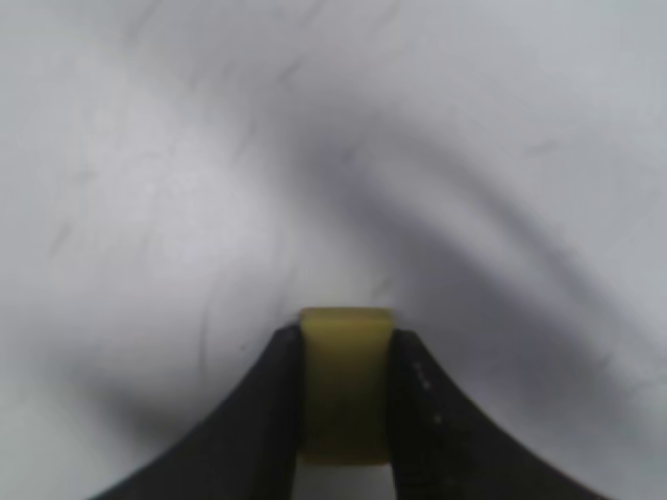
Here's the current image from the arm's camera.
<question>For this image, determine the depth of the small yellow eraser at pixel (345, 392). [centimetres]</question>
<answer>I'd say 11.4cm.</answer>
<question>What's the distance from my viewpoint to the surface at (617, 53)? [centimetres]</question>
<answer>Roughly 11.9cm from the viewpoint.</answer>
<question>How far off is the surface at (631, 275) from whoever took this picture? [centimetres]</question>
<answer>Its depth is about 12.7cm.</answer>
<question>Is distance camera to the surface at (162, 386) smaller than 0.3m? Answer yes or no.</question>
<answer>yes</answer>
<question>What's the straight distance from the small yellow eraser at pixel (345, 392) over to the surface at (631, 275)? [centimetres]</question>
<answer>Roughly 7.5cm.</answer>
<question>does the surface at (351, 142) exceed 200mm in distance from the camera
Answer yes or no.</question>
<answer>no</answer>
